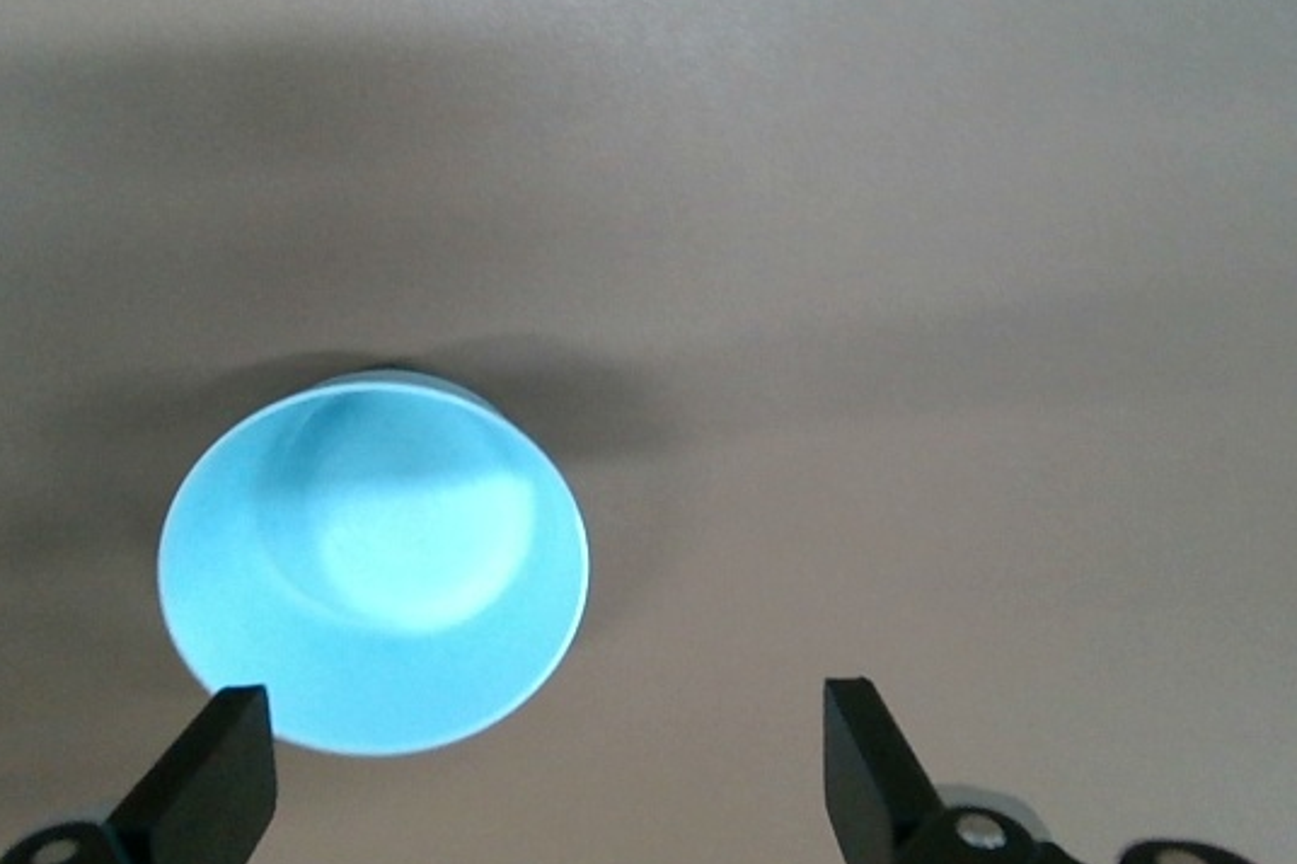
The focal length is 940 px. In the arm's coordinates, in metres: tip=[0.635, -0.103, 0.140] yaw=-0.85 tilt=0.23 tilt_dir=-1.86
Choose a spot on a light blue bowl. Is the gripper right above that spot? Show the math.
Light blue bowl: pixel (376, 550)
Where the gripper would land: (519, 438)
Error right in the picture ≈ -0.049 m
Error up in the picture ≈ -0.046 m
Picture right, in the arm's axes = (cos(yaw), sin(yaw)) = (cos(-0.85), sin(-0.85)) = (0.660, -0.751)
Picture up, in the arm's axes = (-sin(yaw), cos(yaw)) = (0.751, 0.660)
Move = error right × picture right + error up × picture up = -0.049 × (0.660, -0.751) + (-0.046) × (0.751, 0.660) = (-0.067, 0.006) m
Target = tip + move = (0.635, -0.103) + (-0.067, 0.006) = (0.568, -0.097) m
Distance to move = √((-0.067)² + 0.006²) = 0.067 m
Lined up (within 0.02 m)? 0.067 ≥ 0.02, so no
